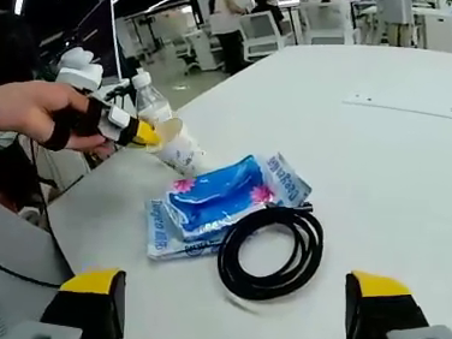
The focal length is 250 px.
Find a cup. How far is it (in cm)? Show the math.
Position in the image: (180, 152)
Endpoints: (164, 162), (194, 140)
Size in the image = √((194 - 164)² + (162 - 140)²) = 37 px
Real size ≈ 5.9 cm
Distance = focal length · real size / size in the image = 250 · 5.9 / 37 = 39.9 cm
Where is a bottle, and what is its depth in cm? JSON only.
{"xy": [153, 107], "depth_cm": 41.2}
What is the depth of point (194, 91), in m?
3.305
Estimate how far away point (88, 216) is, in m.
0.405
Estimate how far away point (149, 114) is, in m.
0.413
